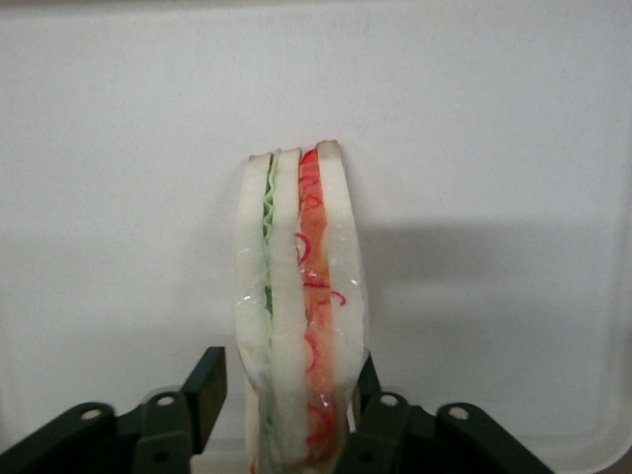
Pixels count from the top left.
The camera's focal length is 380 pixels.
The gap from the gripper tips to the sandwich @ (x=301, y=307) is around 1.7 inches.
